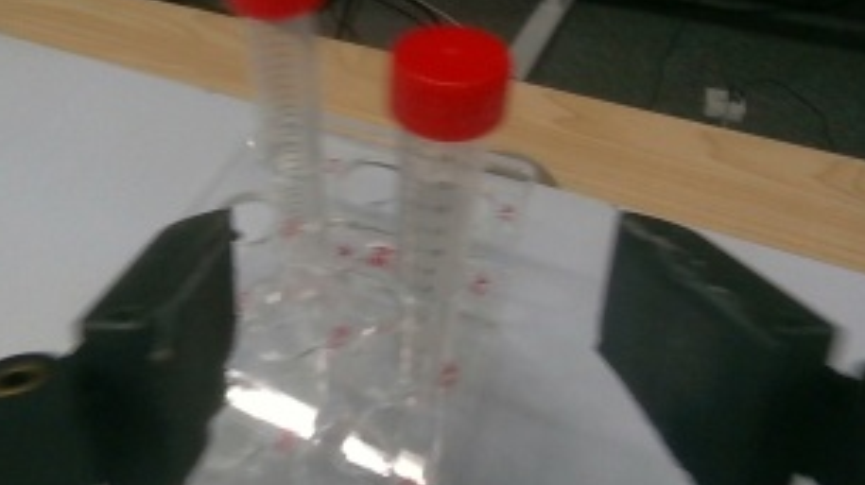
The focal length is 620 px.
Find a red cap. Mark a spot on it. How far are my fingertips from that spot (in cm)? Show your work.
Where the fingertips would meet: at (408, 256), depth ≈ 11.2 cm
Red cap: at (449, 58), depth ≈ 10.1 cm
Forward = object depth - fingertip depth = 10.1 - 11.2 = -1.1 cm
Right of the fingertips ≈ 0.6 cm
Down from the fingertips ≈ -3.3 cm
Total distance = √(forward² + right² + down²) = √((-1.1)² + 0.6² + (-3.3)²) = 3.5 cm
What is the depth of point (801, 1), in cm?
155.9
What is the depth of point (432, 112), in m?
0.099
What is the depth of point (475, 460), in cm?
18.3
